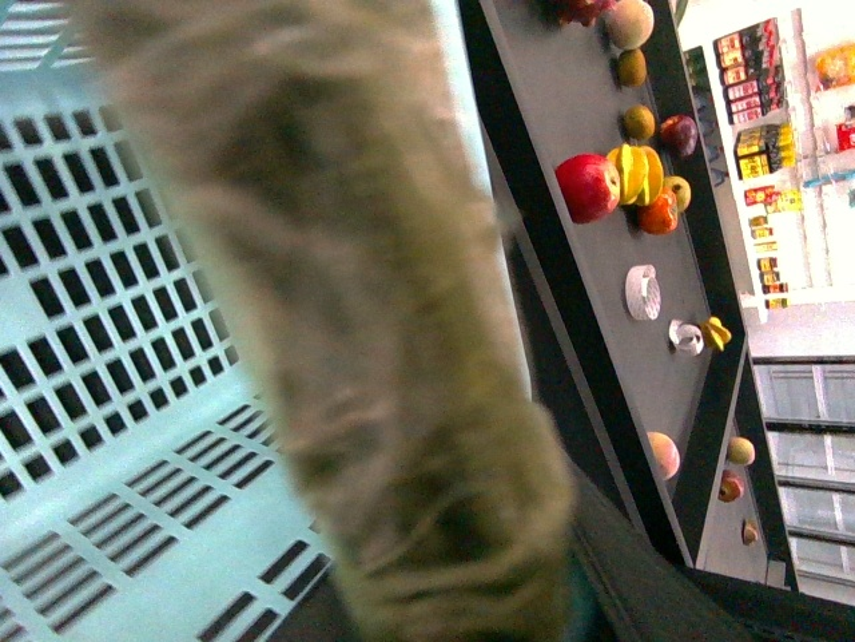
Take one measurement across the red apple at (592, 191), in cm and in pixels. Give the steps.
True span ≈ 9.1 cm
Opposite edges: (581, 156), (601, 216)
Span in the image = √((601 - 581)² + (216 - 156)²) = 63 px
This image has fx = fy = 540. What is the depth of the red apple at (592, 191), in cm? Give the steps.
Depth = focal length · true span / span in the image = 540 · 9.1 / 63 = 78.0 cm
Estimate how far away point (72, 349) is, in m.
0.29
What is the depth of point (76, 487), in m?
0.29
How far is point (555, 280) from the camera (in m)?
0.72
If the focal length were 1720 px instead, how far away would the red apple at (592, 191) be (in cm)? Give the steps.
Depth = focal length · true span / span in the image = 1720 · 9.1 / 63 = 248.4 cm
